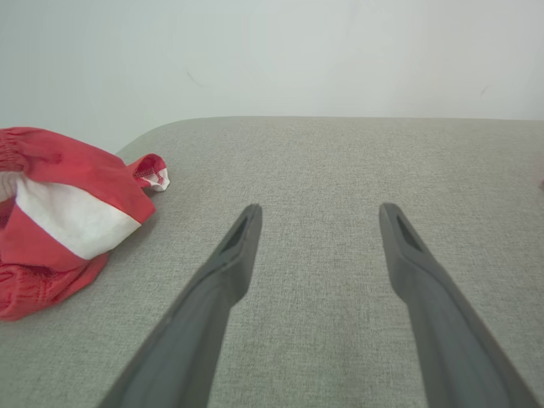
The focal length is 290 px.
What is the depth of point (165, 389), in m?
0.054
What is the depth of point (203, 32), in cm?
54.3
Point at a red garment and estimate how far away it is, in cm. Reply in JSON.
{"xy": [41, 201], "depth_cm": 19.1}
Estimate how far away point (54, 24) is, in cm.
54.7
